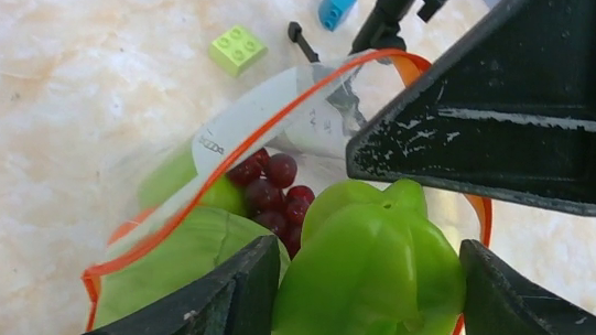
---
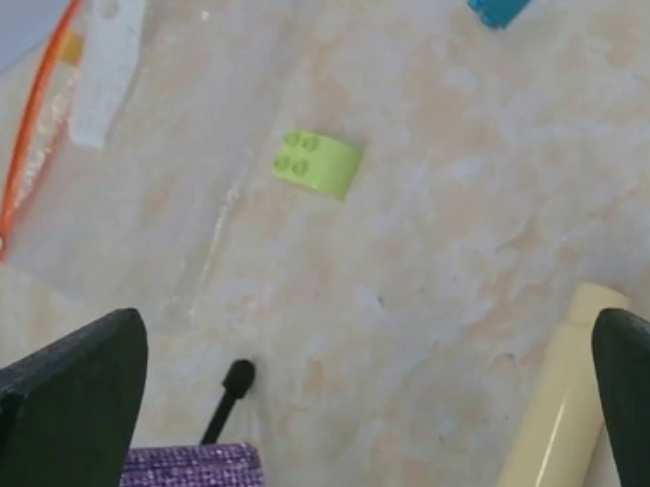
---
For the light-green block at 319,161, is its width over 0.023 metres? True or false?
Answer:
true
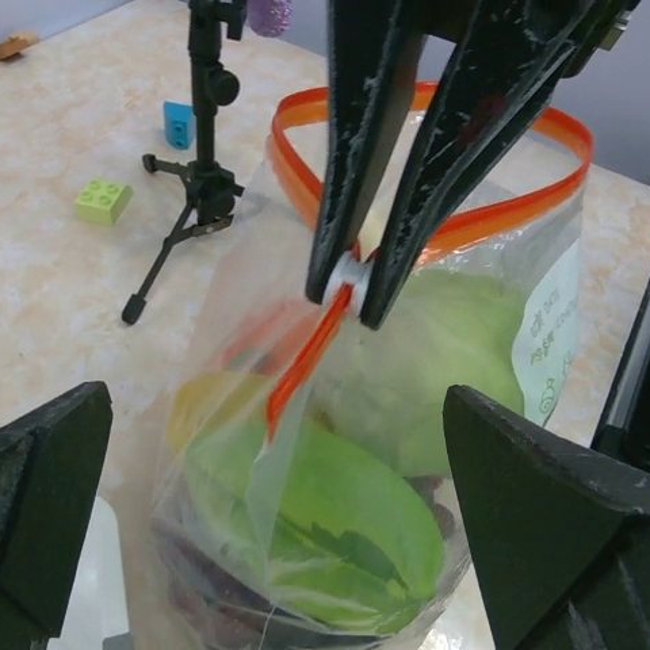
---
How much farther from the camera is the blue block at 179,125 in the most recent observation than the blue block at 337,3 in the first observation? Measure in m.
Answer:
0.079 metres
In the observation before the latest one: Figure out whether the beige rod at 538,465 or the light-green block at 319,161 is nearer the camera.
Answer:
the beige rod
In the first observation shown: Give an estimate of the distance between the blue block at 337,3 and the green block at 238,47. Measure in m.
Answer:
0.122 metres
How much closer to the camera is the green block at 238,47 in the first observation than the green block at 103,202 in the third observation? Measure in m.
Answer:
0.067 metres
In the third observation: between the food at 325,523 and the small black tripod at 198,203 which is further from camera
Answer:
the small black tripod
